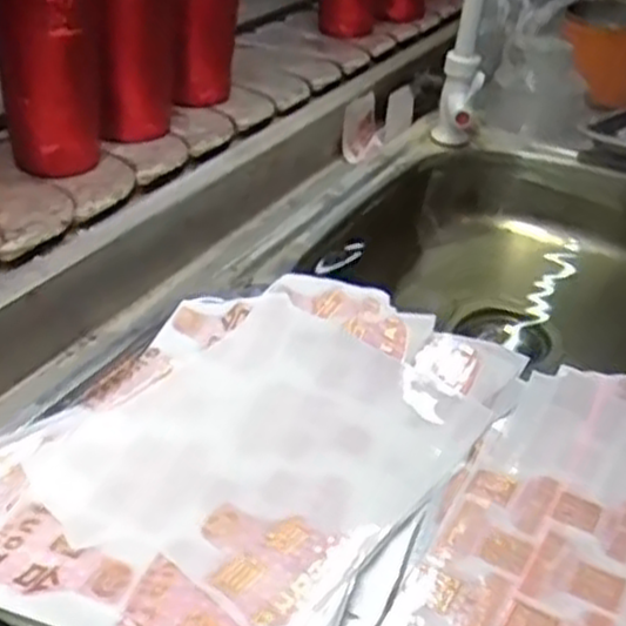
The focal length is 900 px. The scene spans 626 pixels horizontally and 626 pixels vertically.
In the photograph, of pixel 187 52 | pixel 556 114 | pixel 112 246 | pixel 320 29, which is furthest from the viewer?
pixel 320 29

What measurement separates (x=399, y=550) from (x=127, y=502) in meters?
0.144

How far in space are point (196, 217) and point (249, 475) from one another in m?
0.336

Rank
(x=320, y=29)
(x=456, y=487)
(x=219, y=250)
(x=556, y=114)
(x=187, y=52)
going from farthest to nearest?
(x=320, y=29)
(x=556, y=114)
(x=187, y=52)
(x=219, y=250)
(x=456, y=487)

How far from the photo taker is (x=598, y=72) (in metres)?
1.089

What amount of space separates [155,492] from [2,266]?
25.5 cm

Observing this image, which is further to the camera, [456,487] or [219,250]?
[219,250]

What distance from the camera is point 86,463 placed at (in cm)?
49.5

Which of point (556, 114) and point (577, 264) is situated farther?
point (556, 114)

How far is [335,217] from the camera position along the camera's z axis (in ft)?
2.673

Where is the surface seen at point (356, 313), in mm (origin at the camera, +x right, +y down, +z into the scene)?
(29, 0, 607)

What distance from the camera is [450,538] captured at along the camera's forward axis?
1.528 feet

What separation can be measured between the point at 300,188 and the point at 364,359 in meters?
0.377

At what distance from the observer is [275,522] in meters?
0.469

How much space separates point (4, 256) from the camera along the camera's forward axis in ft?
2.086

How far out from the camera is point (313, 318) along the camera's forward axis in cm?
61.3

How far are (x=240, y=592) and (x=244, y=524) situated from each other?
0.152 feet

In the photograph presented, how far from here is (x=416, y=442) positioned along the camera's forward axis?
53.1cm

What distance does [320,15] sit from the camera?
4.113 ft

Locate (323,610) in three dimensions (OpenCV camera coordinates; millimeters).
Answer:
(5, 140, 425)

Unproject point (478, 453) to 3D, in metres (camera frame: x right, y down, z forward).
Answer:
(0.096, 0.082, 0.521)

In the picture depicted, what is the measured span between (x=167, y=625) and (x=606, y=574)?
0.217 metres
